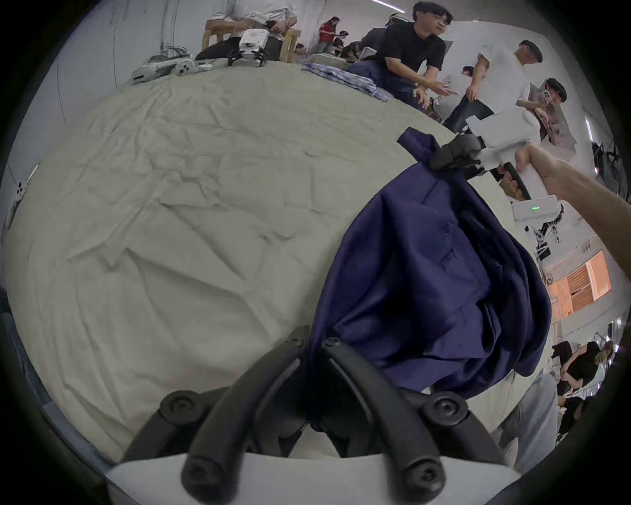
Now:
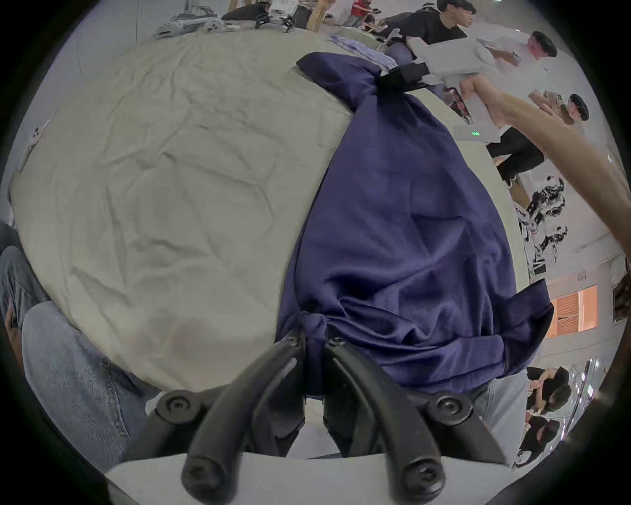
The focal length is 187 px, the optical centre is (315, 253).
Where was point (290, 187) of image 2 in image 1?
[286, 289]
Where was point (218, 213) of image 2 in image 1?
[200, 342]
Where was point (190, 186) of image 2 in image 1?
[159, 302]
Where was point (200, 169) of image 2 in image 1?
[167, 275]
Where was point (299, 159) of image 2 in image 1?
[292, 242]
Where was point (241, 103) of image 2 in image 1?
[210, 163]
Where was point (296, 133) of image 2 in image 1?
[283, 201]
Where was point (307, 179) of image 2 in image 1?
[307, 272]
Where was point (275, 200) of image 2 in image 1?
[269, 313]
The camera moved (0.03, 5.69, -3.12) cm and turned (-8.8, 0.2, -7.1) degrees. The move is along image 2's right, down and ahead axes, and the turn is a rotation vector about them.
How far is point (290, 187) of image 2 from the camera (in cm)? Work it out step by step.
Same point in image 1: (286, 289)
Lens distortion: small
Without the rotation = (286, 289) rotated by (8.8, -0.2, 7.1) degrees = (283, 256)
Shift in y = 256 - 187 = 69 px
Pixels from centre = 256 - 253 = 3 px
Depth = (focal length · move down - pixels from centre · move ahead) / shift = (187 · 5.69 - 3 · (-3.12)) / 69 = (1064.03 - (-9.36)) / 69 = 1073.39 / 69 = 15.6 cm
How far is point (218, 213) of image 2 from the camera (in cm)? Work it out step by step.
Same point in image 1: (200, 342)
Lens distortion: too large to triangulate
Estimated depth ≈ 12.1 cm
